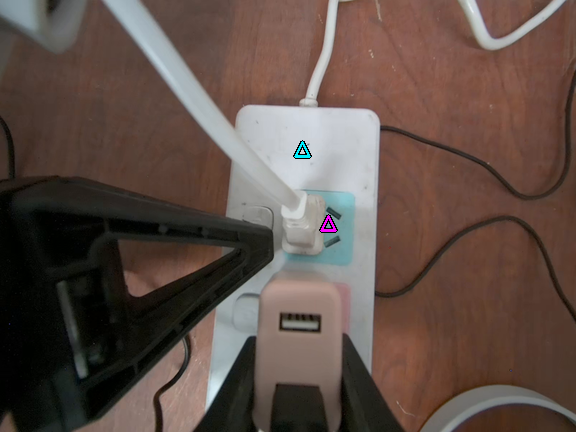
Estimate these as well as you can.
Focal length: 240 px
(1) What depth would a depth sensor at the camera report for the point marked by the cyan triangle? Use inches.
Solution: 5.0 inches or so.
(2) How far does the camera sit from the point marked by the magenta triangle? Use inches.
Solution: About 4.7 inches from the camera.
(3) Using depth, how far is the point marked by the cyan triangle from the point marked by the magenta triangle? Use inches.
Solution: roughly 1.5 inches
